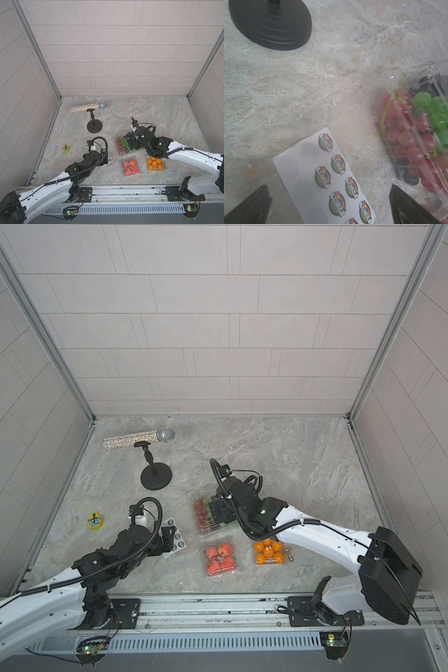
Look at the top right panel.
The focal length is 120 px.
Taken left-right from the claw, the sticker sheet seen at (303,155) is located 3.0 cm left.
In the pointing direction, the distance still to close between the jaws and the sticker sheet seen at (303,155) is 4.5 cm.
